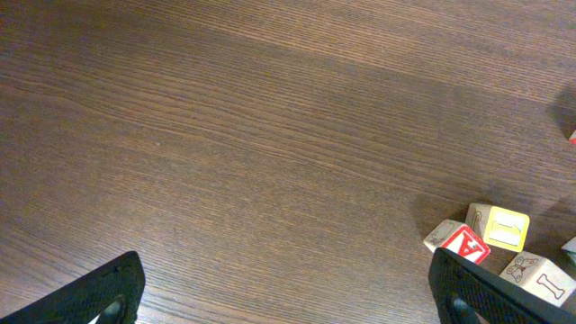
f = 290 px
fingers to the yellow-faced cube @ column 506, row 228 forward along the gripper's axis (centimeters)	11.1
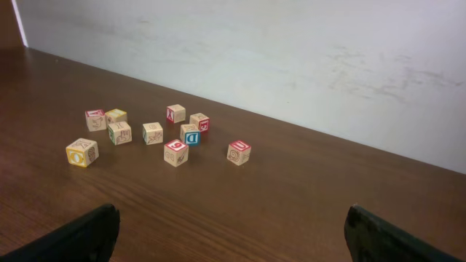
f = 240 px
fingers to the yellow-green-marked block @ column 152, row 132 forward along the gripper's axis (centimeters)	31.8
